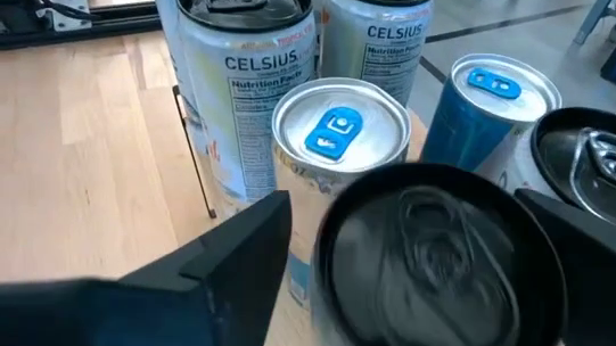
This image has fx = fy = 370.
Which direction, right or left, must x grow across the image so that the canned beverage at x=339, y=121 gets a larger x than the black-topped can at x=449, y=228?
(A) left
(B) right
A
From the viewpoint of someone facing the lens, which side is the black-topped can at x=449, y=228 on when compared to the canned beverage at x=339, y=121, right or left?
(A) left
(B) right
A
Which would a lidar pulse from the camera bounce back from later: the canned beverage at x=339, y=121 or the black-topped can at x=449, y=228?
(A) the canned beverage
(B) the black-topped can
A
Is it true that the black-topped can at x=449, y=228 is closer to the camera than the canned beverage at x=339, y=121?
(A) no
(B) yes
B
